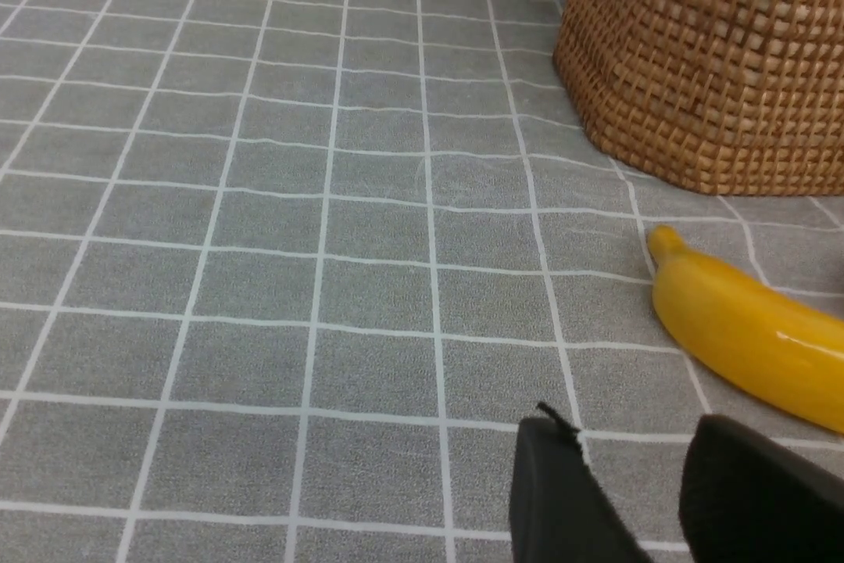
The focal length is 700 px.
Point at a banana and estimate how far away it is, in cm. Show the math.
Pixel: (767, 342)
Opposite edges: (725, 379), (772, 290)
Size in pixels = √((772 − 725)² + (379 − 290)²) = 101 px
Real size ≈ 3.5 cm
Depth = focal length × real size ÷ size in pixels = 700 × 3.5 ÷ 101 = 24.3 cm
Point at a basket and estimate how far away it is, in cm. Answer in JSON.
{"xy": [705, 80], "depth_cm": 30.8}
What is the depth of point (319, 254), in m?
0.290
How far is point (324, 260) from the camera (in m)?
0.288
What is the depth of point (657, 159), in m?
0.338
